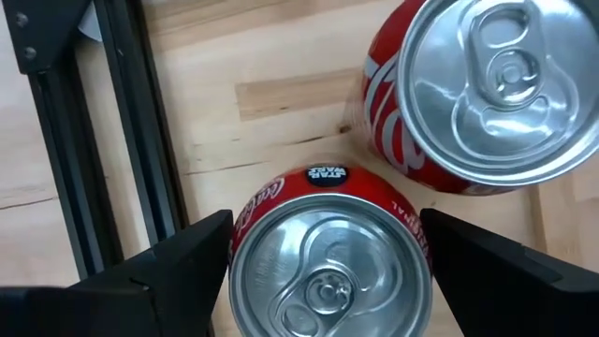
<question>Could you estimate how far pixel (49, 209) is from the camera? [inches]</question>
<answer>around 8.1 inches</answer>
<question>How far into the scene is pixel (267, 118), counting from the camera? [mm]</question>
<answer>around 195 millimeters</answer>
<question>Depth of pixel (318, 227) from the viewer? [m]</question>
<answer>around 0.081 meters</answer>
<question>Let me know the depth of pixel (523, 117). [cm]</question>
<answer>around 6.9 centimeters</answer>
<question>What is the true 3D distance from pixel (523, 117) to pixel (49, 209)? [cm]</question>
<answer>around 26.4 centimeters</answer>
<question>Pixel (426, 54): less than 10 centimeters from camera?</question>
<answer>yes</answer>
